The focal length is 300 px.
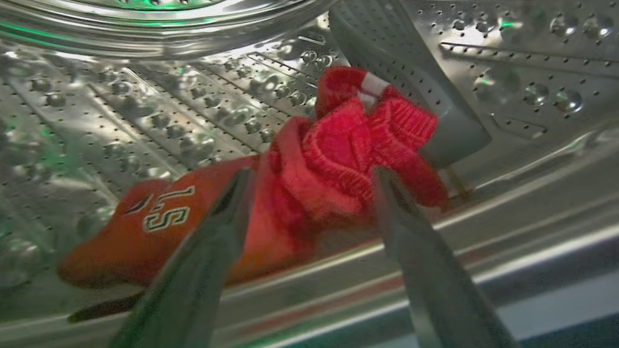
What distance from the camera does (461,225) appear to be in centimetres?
11.7

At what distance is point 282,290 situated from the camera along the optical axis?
0.410 feet

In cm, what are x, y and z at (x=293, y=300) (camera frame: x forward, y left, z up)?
(12.2, 0.7, -5.0)

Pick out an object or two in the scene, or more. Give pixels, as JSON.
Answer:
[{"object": "red clothes", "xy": [350, 148]}]

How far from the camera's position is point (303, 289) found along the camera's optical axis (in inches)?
4.88

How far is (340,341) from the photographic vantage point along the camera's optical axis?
115mm

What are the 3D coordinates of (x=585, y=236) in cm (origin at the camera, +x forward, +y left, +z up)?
(9.4, -9.0, -2.1)

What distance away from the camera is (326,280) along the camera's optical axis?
0.12 meters

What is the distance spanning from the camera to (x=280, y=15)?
31.5cm

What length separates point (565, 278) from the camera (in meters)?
0.10

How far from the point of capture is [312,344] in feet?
0.38
